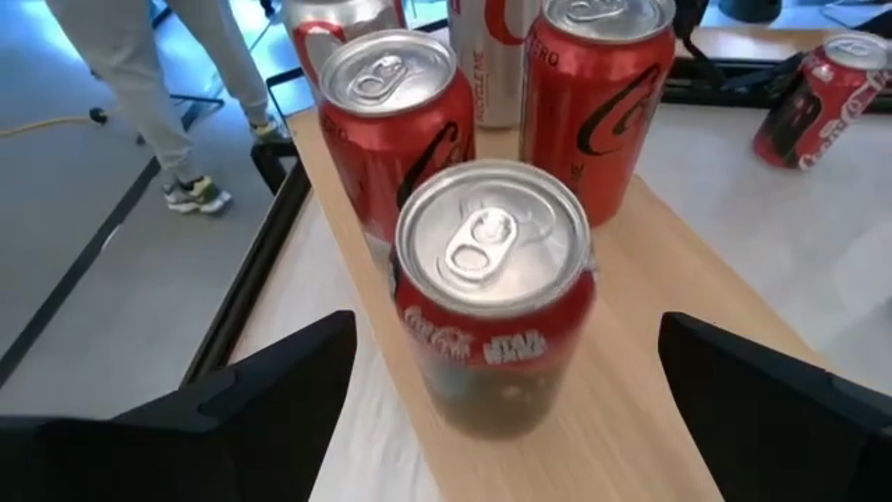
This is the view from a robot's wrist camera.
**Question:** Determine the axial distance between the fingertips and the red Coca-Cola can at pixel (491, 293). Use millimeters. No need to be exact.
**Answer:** 10 mm.

